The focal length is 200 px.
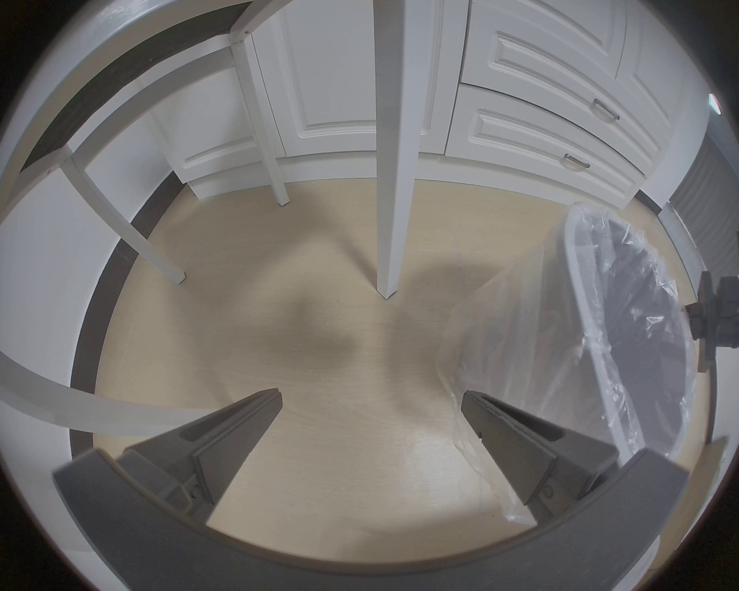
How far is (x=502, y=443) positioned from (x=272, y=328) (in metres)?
0.342

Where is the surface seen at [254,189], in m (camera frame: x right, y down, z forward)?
(-0.354, -0.328, 0.519)

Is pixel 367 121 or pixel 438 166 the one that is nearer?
pixel 367 121

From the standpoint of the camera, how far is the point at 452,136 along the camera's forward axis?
0.370 m

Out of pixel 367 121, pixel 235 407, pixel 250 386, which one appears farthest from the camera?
pixel 367 121

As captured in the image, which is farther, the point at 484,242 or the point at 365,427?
the point at 484,242

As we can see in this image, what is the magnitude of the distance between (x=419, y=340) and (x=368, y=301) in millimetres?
107

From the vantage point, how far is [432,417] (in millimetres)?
253

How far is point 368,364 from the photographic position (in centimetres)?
29.2

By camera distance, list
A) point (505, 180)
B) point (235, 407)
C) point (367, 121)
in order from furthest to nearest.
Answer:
point (505, 180), point (367, 121), point (235, 407)

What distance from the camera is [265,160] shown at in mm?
351

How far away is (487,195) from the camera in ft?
1.552

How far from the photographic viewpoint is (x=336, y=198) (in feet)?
1.542

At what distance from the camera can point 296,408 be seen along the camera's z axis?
263mm

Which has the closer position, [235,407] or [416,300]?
[235,407]

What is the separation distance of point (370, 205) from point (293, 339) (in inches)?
13.63

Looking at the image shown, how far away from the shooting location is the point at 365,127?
0.374 m

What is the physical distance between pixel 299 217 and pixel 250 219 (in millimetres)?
142

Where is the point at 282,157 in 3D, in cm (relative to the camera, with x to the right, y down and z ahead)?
(-22.8, -36.5, 43.4)

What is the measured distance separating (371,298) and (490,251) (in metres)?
0.279

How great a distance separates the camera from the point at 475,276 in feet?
1.169

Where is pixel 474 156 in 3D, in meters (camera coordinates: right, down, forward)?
(0.267, -0.356, 0.405)

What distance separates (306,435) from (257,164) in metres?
0.646
